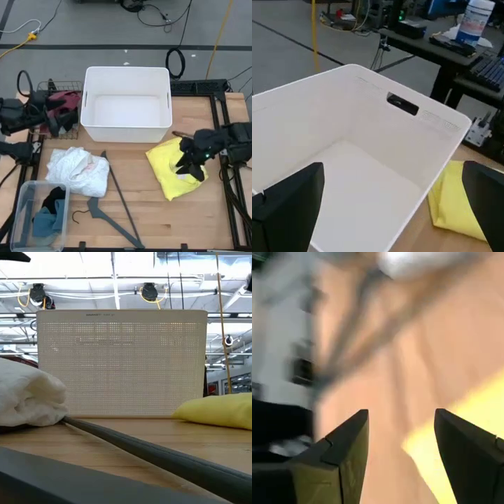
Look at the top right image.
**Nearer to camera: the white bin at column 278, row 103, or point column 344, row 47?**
The white bin at column 278, row 103

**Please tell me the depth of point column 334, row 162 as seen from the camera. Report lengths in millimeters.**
589 millimeters

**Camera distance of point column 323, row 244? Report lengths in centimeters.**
42.4 centimeters

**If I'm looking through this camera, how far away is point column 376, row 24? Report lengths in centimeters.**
493.6 centimeters

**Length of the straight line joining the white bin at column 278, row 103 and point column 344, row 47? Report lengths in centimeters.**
361.9 centimeters

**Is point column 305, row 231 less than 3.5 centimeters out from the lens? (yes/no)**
No

